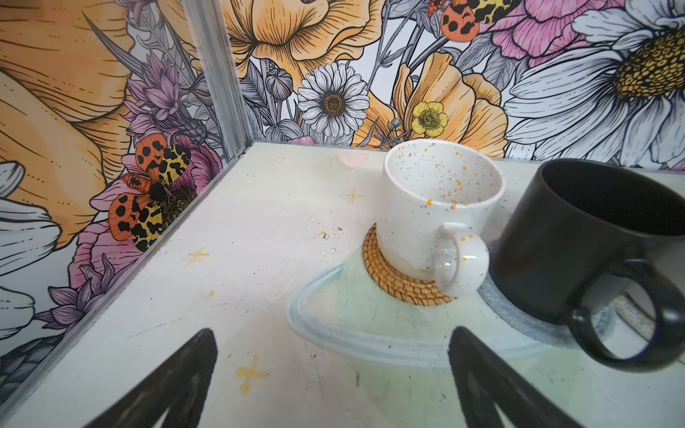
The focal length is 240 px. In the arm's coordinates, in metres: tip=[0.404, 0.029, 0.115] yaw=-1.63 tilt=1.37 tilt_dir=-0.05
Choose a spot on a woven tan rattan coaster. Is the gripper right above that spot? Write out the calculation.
Woven tan rattan coaster: at (417, 291)
Spot straight below the gripper: (335, 421)
Offset right in the image ≈ 0.075 m
Offset up in the image ≈ 0.082 m
Image right, in the arm's axes = (cos(yaw), sin(yaw)) = (cos(-1.63), sin(-1.63)) = (-0.059, -0.998)
Image up, in the arm's axes = (-sin(yaw), cos(yaw)) = (0.998, -0.059)
Move = offset right · image right + offset up · image up = 0.075 · (-0.059, -0.998) + 0.082 · (0.998, -0.059) = (0.077, -0.080) m
New position = tip + move = (0.404, 0.029) + (0.077, -0.080) = (0.481, -0.051) m
Distance to move = √(0.077² + (-0.080)²) = 0.111 m
Lined up (within 0.02 m)? 0.111 ≥ 0.02, so no
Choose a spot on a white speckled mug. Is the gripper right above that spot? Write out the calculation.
White speckled mug: at (441, 182)
Spot straight below the gripper: (335, 421)
Offset right in the image ≈ 0.107 m
Offset up in the image ≈ 0.155 m
Image right, in the arm's axes = (cos(yaw), sin(yaw)) = (cos(-1.63), sin(-1.63)) = (-0.059, -0.998)
Image up, in the arm's axes = (-sin(yaw), cos(yaw)) = (0.998, -0.059)
Move = offset right · image right + offset up · image up = 0.107 · (-0.059, -0.998) + 0.155 · (0.998, -0.059) = (0.148, -0.116) m
New position = tip + move = (0.404, 0.029) + (0.148, -0.116) = (0.552, -0.087) m
Distance to move = √(0.148² + (-0.116)²) = 0.188 m
Lined up (within 0.02 m)? 0.188 ≥ 0.02, so no
